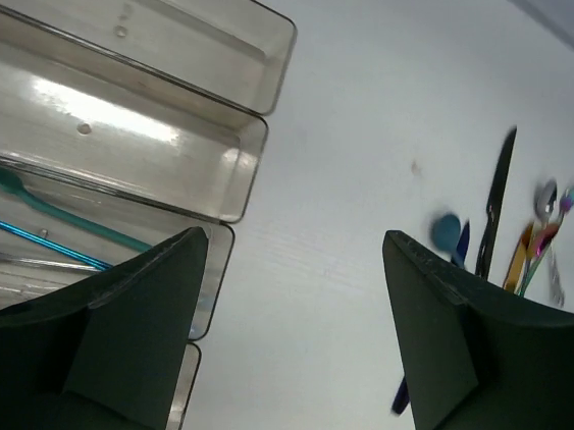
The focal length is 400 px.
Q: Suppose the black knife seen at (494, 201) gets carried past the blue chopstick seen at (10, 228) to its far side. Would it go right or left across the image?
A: left
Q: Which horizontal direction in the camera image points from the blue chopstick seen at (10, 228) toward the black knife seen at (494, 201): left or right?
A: right
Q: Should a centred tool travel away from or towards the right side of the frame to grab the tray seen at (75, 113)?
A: away from
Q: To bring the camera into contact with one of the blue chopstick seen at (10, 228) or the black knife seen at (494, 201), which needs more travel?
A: the black knife
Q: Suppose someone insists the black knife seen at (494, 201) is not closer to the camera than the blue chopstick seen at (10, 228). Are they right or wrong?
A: right
